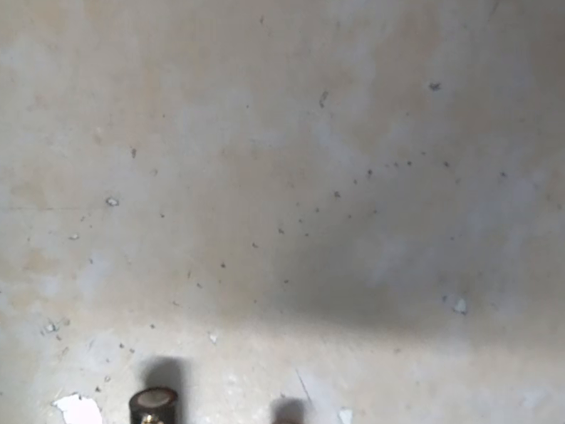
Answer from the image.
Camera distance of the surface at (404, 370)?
~14.1 cm
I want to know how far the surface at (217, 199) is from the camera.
~13.2 cm
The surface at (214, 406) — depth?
~13.7 cm
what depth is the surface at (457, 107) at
~13.6 cm
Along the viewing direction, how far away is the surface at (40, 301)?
~13.0 cm
